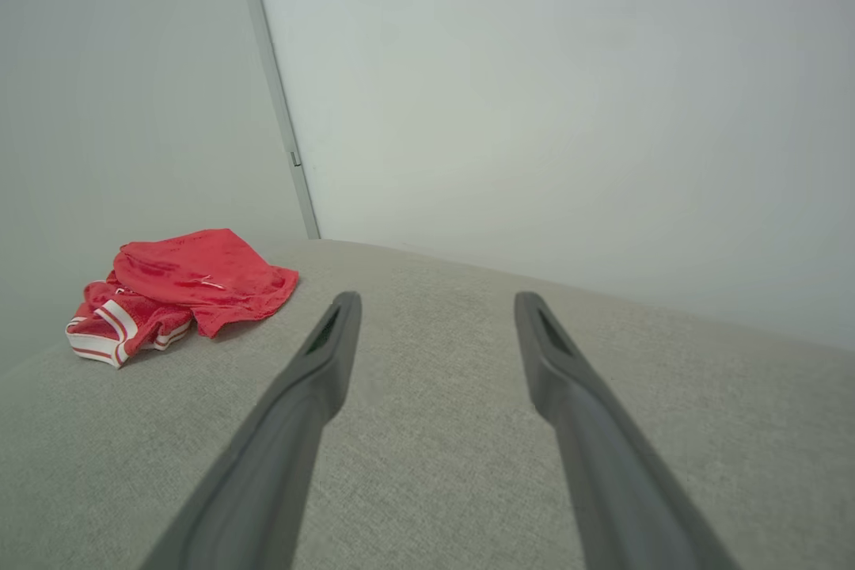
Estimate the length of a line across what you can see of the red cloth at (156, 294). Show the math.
Physical size ~ 23.1 cm
Edge pixels: (70, 322), (264, 260)
Size in pixels = sqrt((264 - 70)**2 + (322 - 260)**2) = 204 px
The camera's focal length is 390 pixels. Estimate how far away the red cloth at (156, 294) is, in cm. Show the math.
Depth = focal length * physical size / size in pixels = 390 * 23.1 / 204 = 44.2 cm
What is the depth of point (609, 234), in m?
0.545
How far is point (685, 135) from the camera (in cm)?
44.8
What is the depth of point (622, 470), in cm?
6.2
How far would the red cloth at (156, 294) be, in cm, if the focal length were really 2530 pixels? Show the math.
Depth = focal length * physical size / size in pixels = 2530 * 23.1 / 204 = 286.5 cm
